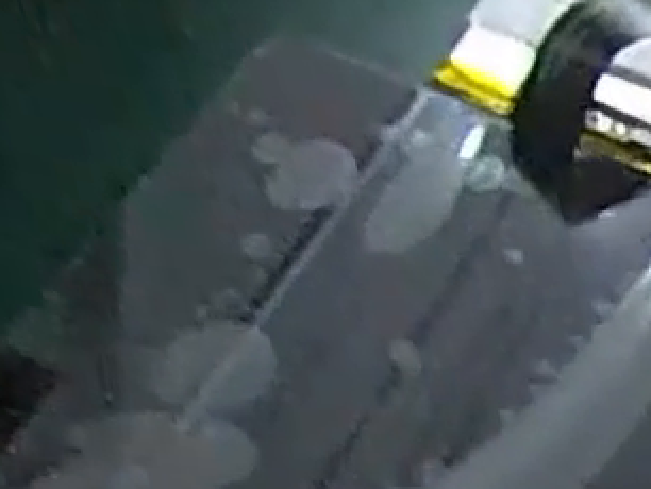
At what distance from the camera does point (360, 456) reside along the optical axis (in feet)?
0.72

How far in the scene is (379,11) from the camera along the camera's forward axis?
40.5 centimetres

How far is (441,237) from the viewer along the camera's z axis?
0.819ft

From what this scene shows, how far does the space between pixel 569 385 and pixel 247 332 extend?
0.05 metres

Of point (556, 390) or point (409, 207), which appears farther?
point (409, 207)

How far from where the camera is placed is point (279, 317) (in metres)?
0.24

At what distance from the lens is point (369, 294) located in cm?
24.0

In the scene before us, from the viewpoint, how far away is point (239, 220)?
0.823ft

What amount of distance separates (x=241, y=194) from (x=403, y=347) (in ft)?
0.14

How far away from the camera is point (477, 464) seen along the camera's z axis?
0.723 feet

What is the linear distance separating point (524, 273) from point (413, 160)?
0.101 ft

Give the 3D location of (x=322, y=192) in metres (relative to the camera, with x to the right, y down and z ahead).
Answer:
(0.000, -0.009, 0.255)

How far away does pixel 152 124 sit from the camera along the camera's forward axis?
0.35 metres

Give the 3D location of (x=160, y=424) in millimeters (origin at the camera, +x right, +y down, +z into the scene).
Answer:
(-25, 27, 220)

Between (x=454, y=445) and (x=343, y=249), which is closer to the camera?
(x=454, y=445)

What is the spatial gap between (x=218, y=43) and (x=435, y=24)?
0.240 ft

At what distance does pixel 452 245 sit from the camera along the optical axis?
0.816 feet

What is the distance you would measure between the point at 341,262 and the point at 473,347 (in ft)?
0.09

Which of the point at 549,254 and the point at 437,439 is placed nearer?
the point at 437,439

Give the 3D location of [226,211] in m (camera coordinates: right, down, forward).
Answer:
(-0.017, -0.006, 0.253)

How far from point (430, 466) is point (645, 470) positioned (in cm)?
3.2
